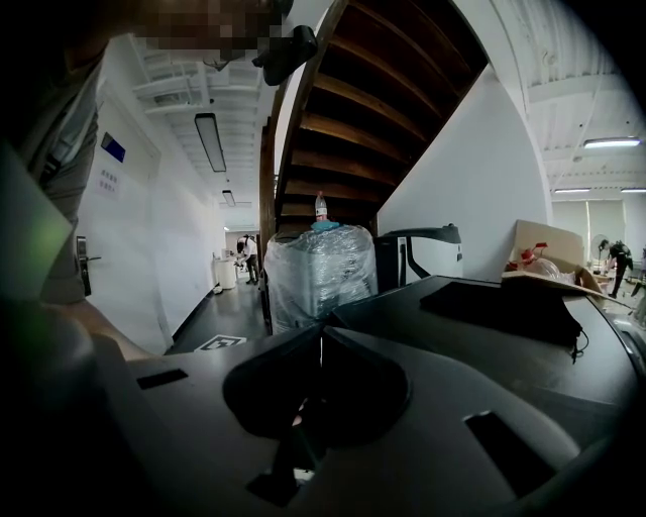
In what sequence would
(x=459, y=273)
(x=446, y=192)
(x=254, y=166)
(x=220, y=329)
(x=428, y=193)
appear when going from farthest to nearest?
1. (x=254, y=166)
2. (x=220, y=329)
3. (x=428, y=193)
4. (x=446, y=192)
5. (x=459, y=273)

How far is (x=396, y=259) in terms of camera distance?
1.077 meters

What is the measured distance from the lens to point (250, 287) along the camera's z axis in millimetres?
3653

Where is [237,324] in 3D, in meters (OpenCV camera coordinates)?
(-1.168, 0.977, 1.780)

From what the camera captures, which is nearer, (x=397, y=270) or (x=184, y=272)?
(x=397, y=270)

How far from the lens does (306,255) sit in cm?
63.5

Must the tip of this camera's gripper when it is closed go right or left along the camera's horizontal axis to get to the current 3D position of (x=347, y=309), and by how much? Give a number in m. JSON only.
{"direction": "right", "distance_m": 0.060}

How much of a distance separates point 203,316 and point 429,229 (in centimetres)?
303.9

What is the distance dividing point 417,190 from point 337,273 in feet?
4.386

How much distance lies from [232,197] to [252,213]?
1.266 m

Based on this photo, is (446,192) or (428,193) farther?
(428,193)

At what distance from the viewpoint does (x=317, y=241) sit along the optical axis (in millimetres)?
637

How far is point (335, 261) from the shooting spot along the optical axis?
0.650 m

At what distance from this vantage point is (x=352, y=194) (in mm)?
1546

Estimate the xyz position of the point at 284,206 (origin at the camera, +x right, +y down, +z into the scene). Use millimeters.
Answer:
(-406, -450, 1464)

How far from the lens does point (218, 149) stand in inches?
57.90

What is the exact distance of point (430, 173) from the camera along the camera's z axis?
47.05 inches

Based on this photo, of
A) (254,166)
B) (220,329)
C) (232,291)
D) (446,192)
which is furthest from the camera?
(232,291)

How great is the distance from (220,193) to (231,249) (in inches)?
84.03

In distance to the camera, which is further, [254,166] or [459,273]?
[254,166]

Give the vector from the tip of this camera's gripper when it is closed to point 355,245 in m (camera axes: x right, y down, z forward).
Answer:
(0.150, -0.080, 0.599)

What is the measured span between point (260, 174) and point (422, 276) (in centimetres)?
166.9

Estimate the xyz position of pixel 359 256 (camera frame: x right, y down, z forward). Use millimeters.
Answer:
(164, 25, 710)

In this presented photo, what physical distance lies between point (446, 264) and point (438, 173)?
889mm

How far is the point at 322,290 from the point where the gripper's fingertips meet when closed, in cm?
54.4

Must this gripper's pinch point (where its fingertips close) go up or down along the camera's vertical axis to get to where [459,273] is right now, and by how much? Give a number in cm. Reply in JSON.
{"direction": "down", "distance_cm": 10.5}

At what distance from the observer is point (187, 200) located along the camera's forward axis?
201.6 cm
